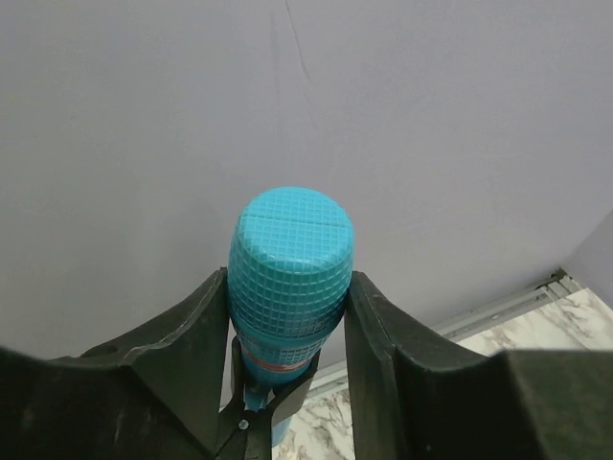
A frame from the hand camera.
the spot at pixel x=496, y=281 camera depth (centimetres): 58.6
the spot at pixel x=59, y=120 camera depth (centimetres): 17.0
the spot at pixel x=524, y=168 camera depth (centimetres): 37.4
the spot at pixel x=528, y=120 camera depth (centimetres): 32.0
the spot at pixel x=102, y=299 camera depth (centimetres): 26.0
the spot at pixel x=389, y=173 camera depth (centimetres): 29.1
